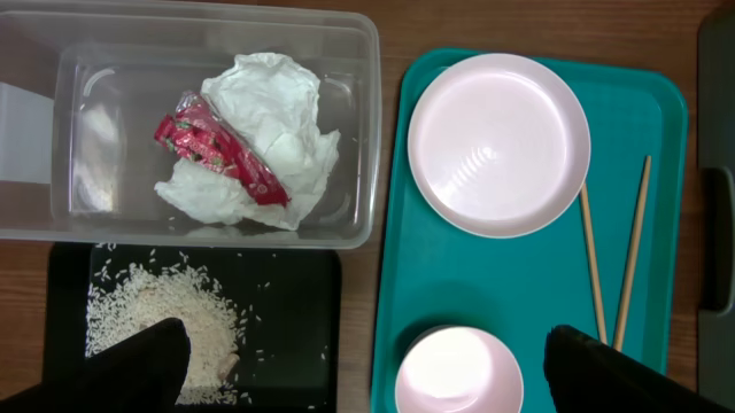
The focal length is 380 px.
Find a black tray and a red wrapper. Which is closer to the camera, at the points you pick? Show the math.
Black tray: pixel (292, 384), depth ≈ 38.3 cm
Red wrapper: pixel (195, 132), depth ≈ 34.7 cm
Comparison: 34.7 < 38.3
Answer: red wrapper
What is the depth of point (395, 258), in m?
0.388
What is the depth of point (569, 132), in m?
0.386
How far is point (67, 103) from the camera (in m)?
0.365
